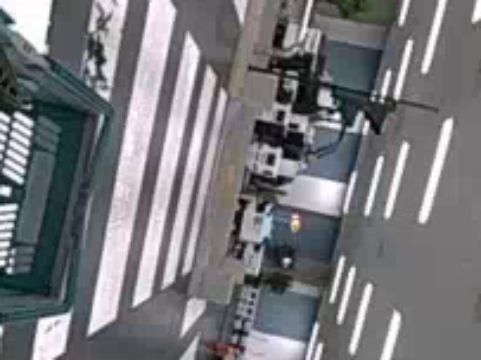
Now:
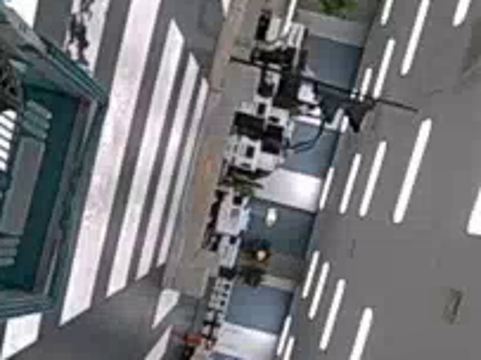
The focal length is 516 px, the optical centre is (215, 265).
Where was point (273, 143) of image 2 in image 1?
[294, 149]
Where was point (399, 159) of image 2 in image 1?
[422, 160]
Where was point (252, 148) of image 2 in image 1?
[273, 155]
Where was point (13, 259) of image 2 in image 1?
[29, 266]
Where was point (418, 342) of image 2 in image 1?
[448, 343]
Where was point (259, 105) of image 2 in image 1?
[278, 112]
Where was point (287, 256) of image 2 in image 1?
[313, 262]
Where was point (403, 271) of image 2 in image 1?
[431, 272]
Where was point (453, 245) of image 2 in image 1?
out of view
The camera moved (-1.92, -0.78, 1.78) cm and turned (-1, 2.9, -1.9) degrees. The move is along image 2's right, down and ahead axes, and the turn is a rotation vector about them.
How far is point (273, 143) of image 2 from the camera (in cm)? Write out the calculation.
Match in image 1: (294, 149)
Lens distortion: small
Without the rotation = (294, 149) rotated by (1, -2.9, 1.9) degrees = (272, 143)
Shift in x = 272 - 273 = -1 px, too small to triangulate
Depth ≈ 981.1 cm
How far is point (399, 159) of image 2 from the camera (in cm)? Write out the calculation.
Match in image 1: (422, 160)
Lens distortion: small
Without the rotation = (422, 160) rotated by (1, -2.9, 1.9) degrees = (396, 159)
Shift in x = 396 - 399 = -3 px, too small to triangulate
Depth ≈ 725.1 cm
